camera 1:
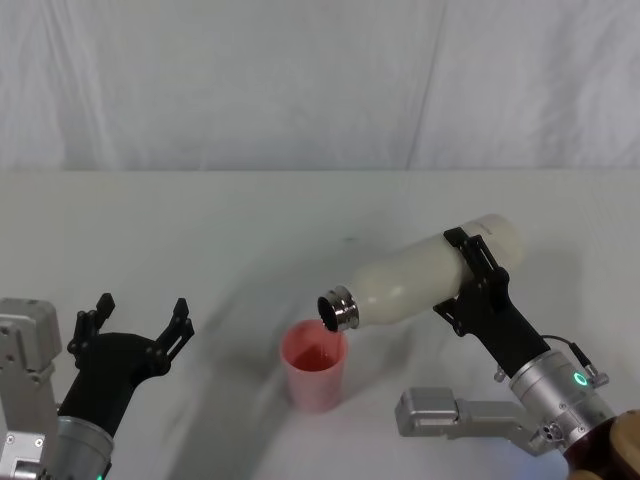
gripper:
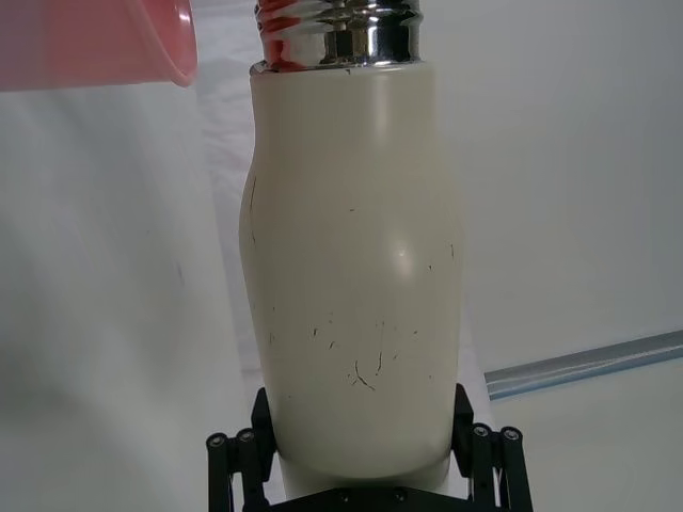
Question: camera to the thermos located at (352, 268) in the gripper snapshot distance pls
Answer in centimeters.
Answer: 11.4 centimeters

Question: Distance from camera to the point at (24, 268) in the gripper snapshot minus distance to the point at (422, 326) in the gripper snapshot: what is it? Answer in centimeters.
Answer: 3.0 centimeters

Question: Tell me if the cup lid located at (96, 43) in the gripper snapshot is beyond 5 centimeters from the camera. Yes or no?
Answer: Yes

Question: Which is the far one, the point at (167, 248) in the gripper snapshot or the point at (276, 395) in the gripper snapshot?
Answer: The point at (167, 248) in the gripper snapshot

